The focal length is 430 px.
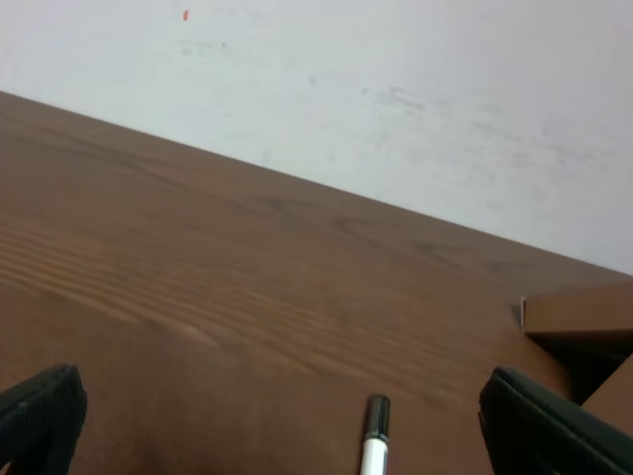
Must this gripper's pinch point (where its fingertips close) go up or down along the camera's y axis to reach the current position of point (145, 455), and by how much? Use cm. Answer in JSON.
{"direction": "down", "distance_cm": 9.2}

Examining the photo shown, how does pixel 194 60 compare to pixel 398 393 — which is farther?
pixel 194 60

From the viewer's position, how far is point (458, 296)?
48.4 cm

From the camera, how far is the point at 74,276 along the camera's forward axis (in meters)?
0.334

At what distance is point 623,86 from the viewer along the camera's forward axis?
542 mm

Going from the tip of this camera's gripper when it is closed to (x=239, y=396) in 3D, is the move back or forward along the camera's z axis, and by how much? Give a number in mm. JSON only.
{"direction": "forward", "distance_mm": 196}

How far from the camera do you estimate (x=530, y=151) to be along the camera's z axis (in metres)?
0.587

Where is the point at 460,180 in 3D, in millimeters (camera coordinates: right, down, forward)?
(198, -79, 612)

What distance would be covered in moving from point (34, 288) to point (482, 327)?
1.349 ft

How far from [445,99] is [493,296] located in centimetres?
25.3

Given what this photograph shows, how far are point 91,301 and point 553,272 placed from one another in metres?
0.573

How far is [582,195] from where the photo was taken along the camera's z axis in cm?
61.2

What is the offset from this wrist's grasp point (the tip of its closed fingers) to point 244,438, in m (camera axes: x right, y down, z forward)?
(-0.036, 0.093, 0.171)

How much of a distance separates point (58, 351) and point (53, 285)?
0.225 ft

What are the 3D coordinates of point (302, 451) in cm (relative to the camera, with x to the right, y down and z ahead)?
(-0.9, 13.6, 27.1)

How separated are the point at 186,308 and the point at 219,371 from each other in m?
0.068

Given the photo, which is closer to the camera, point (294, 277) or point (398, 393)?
point (398, 393)

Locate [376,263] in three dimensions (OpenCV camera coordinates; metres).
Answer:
(0.066, 0.029, 0.493)

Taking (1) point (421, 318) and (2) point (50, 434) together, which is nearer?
(2) point (50, 434)

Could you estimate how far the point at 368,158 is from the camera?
60.8cm

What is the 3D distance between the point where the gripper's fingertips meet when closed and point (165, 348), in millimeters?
237

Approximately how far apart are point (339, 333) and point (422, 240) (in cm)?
24.4

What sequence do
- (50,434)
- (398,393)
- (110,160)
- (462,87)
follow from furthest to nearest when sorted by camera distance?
1. (462,87)
2. (110,160)
3. (398,393)
4. (50,434)

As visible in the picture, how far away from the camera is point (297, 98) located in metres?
0.574

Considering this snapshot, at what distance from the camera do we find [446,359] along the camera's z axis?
390 mm

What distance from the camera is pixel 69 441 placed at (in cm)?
8.8

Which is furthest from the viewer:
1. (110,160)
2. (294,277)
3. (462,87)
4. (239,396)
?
(462,87)
